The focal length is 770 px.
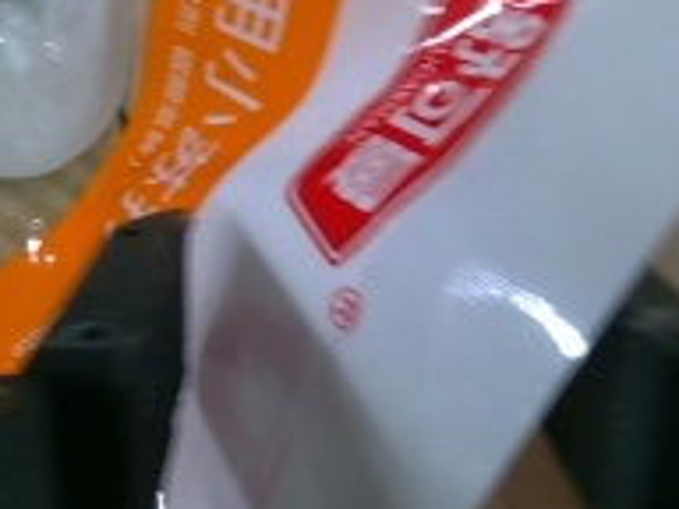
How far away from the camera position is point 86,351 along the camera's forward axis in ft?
0.23

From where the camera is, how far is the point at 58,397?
0.07 meters

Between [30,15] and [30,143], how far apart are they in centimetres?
2.9

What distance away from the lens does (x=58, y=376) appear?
2.75 inches

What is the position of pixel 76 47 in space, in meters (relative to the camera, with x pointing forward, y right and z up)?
(0.161, -0.057, 0.045)

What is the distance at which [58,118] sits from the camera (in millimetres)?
163

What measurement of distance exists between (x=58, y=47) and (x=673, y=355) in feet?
0.46

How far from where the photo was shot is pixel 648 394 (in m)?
0.07

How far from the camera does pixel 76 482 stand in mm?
72

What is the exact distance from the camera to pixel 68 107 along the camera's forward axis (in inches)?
6.38

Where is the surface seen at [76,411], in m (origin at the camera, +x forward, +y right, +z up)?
(0.070, -0.024, -0.015)

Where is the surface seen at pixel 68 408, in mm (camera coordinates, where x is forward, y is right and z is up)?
(70, -25, -14)

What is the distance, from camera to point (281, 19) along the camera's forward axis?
0.369 ft

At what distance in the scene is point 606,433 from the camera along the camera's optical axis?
3.13 inches
